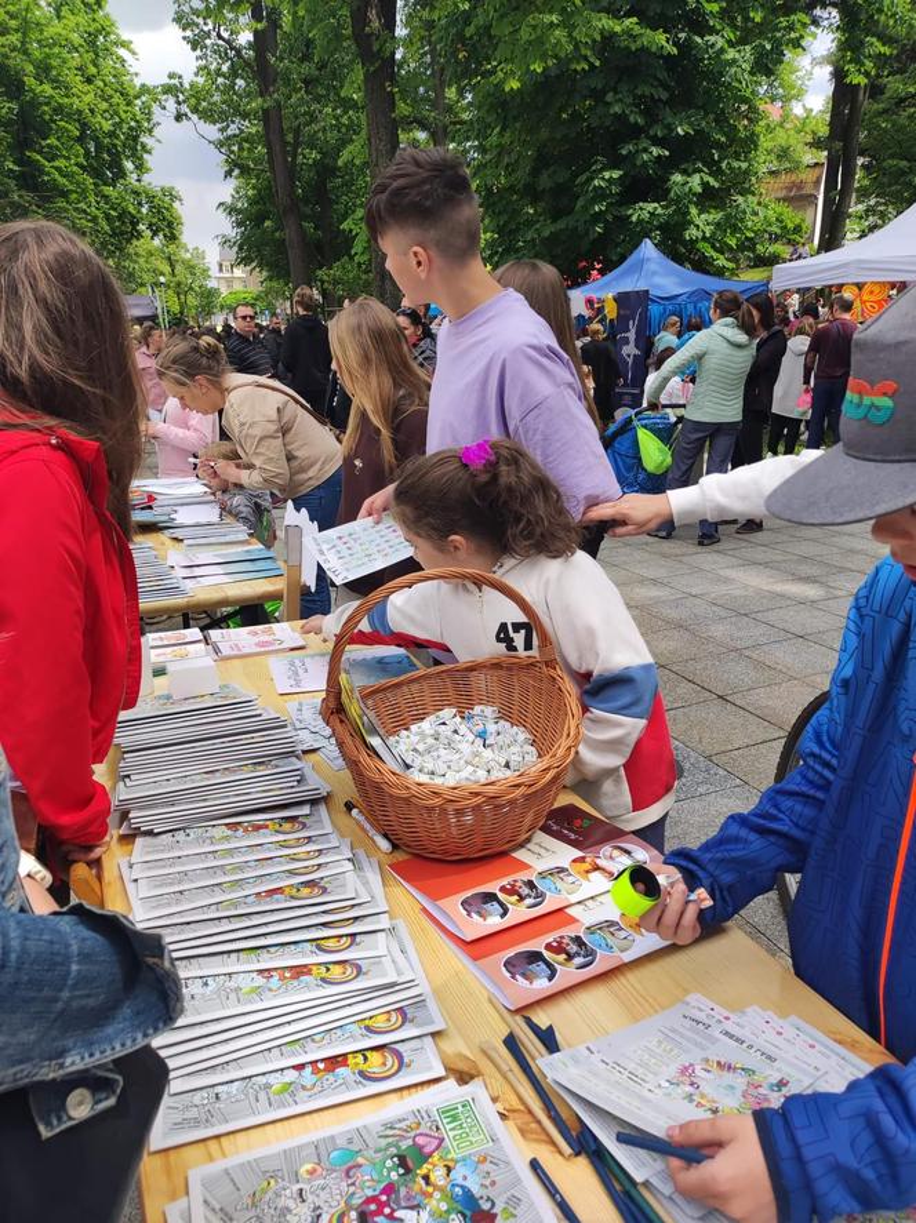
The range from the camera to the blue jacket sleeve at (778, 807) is 116.6 cm.
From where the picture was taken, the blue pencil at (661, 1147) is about 87.6 cm away.
